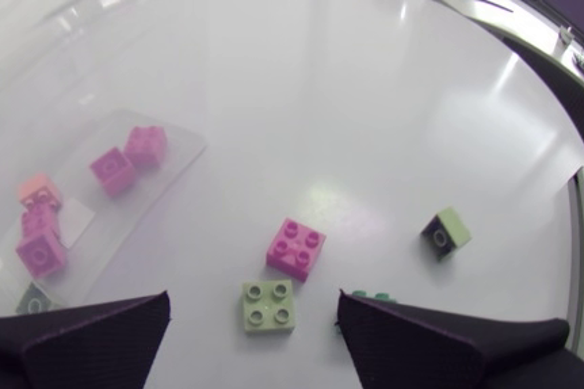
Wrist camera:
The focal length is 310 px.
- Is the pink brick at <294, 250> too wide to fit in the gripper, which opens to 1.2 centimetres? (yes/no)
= yes
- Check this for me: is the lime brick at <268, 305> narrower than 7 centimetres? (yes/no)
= yes
